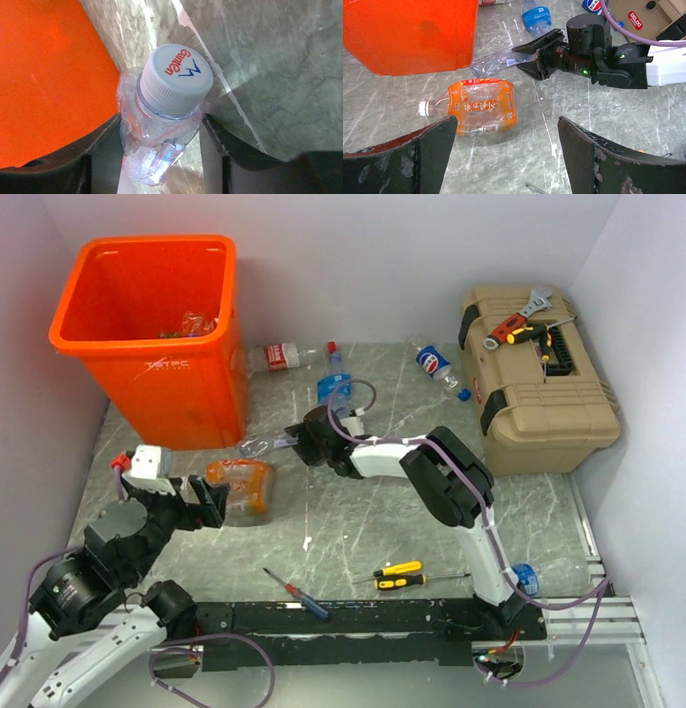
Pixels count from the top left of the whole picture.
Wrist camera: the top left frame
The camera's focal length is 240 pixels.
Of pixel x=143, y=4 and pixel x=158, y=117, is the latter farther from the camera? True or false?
false

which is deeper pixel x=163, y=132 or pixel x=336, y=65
pixel x=163, y=132

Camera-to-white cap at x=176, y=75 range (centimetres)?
approx. 10.7 cm

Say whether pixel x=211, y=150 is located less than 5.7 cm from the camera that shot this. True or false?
false

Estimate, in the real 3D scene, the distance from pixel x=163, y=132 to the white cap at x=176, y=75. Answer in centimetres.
approx. 3.3 cm

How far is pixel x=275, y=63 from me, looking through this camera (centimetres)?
approx. 9.1 cm

